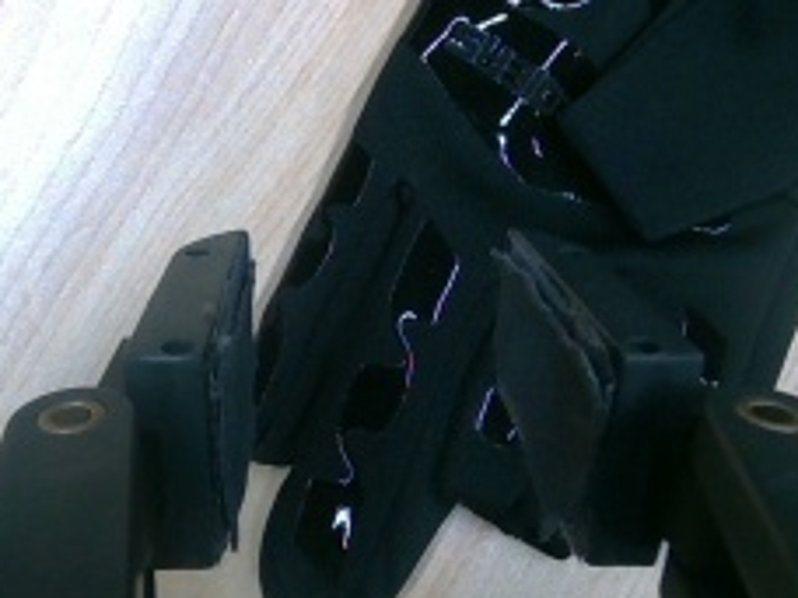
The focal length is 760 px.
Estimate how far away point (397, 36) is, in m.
0.16
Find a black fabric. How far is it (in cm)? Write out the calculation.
Pixel: (631, 106)
Endpoints: (358, 129), (790, 337)
Apparent span = sqrt((790 - 358)**2 + (337 - 129)**2) = 479 px
Physical span ~ 9.4 cm
Depth = focal length * physical span / apparent span = 760 * 9.4 / 479 = 14.9 cm
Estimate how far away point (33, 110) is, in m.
0.15
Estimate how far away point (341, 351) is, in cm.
13.8
